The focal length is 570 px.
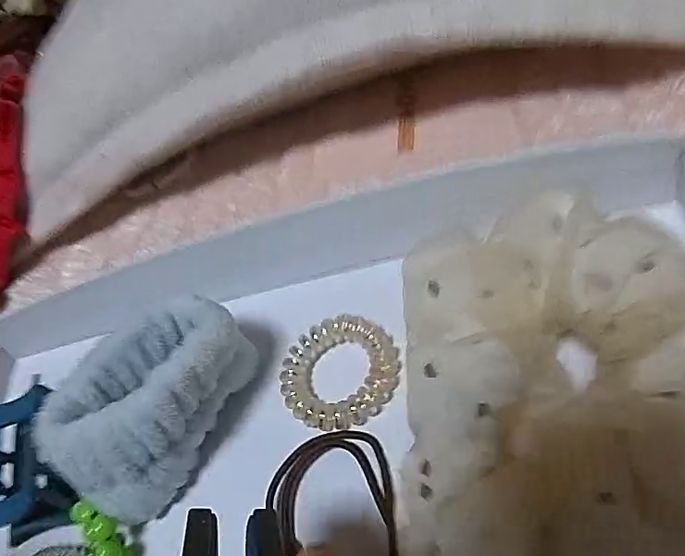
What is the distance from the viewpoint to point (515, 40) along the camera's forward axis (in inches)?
8.30

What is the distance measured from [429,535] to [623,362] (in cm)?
6.6

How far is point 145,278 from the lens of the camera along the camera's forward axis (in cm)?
23.2

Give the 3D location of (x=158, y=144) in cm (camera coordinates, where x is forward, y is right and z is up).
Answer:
(26.1, -8.5, 6.7)

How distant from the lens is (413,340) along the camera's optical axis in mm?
167

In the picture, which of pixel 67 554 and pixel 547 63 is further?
pixel 547 63

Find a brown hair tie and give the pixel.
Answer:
[340, 504]

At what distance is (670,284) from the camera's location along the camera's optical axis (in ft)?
0.44

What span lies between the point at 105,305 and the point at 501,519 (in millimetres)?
195

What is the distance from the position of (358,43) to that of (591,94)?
0.11 m

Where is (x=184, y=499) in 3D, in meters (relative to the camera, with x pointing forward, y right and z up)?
(0.187, -0.055, -0.079)

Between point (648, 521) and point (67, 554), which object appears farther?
point (67, 554)

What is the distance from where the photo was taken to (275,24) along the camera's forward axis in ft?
0.76

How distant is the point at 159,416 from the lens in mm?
163

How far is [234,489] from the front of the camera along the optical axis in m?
0.18

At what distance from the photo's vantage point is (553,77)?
0.25 metres

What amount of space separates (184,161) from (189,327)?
16.1cm

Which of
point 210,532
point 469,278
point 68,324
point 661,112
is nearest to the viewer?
point 210,532
